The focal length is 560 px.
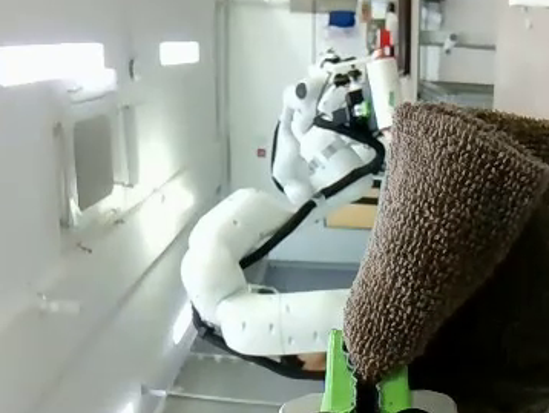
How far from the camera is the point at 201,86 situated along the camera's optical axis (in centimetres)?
519.3

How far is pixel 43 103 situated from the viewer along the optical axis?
105.46 inches

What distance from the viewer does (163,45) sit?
4266 millimetres

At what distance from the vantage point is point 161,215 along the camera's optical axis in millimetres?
4309

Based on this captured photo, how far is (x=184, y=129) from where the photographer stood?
4793mm

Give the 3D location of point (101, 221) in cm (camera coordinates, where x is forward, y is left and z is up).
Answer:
(334.3, 106.3, -9.6)

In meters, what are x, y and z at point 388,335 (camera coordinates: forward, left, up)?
(0.115, -0.024, -0.027)

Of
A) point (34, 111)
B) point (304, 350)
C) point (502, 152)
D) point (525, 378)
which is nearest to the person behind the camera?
point (502, 152)

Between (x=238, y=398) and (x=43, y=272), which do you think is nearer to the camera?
(x=43, y=272)

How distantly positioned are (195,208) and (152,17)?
1.790 meters

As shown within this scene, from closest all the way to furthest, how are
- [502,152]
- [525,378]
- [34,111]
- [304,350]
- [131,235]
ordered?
[502,152] < [525,378] < [304,350] < [34,111] < [131,235]

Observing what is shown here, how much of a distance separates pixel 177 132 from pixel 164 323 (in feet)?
5.141

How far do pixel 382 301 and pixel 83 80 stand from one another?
3.261m

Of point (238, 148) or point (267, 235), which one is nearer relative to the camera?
point (267, 235)

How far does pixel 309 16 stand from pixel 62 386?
15.344ft

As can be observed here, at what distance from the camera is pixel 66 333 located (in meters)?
2.914

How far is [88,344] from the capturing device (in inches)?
123.82

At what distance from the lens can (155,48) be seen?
409.2 cm

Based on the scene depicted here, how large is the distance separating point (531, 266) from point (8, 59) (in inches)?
105.62

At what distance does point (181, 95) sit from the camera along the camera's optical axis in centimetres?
467.3

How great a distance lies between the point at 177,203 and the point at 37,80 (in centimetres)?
210.8

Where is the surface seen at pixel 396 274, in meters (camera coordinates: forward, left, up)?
(0.113, -0.025, -0.014)

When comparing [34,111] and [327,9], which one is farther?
[327,9]
